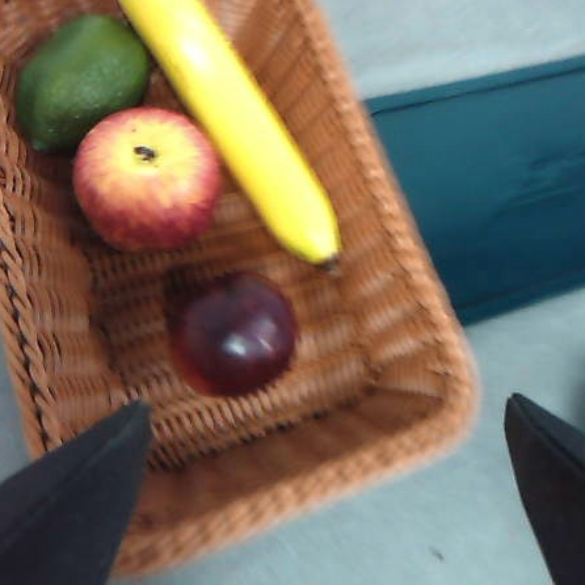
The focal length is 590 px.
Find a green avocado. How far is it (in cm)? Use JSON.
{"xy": [79, 76], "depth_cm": 29.3}
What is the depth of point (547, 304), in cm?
37.9
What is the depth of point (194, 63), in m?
0.305
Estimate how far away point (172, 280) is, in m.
0.325
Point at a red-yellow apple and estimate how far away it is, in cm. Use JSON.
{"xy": [147, 176], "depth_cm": 27.0}
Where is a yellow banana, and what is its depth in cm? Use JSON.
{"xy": [230, 101], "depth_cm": 31.3}
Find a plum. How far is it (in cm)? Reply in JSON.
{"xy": [235, 333], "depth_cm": 26.1}
